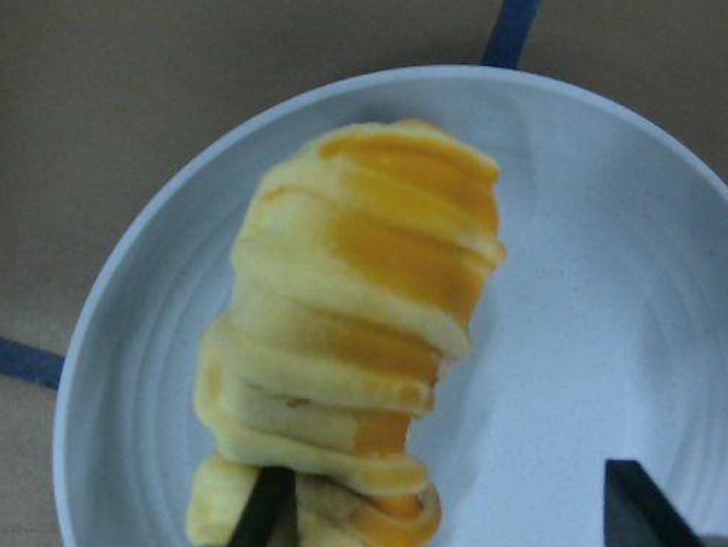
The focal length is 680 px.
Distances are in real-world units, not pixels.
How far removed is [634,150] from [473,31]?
0.187ft

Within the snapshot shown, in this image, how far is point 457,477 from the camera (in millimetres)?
205

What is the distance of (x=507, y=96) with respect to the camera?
0.169 metres

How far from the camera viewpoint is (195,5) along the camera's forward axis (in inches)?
7.41

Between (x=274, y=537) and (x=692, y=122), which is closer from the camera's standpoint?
(x=274, y=537)

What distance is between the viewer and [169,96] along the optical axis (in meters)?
0.191

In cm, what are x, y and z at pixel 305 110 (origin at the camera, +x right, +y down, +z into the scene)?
(-1.4, -3.9, 16.5)

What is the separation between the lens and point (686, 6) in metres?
0.192

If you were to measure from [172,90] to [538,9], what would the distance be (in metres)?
0.106

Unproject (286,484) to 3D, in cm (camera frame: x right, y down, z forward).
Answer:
(-1.6, 4.2, 14.0)

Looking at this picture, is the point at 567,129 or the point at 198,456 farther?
the point at 198,456

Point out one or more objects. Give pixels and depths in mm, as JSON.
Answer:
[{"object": "blue plate", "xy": [656, 260], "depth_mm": 192}, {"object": "bread", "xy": [350, 333], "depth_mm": 145}]

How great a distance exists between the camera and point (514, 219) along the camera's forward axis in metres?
0.194

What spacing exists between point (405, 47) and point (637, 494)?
0.425 feet

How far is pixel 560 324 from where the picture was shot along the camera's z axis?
0.657 ft

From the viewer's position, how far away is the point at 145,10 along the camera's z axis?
0.617 feet

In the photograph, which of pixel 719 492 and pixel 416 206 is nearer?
pixel 416 206

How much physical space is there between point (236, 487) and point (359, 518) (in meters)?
0.027
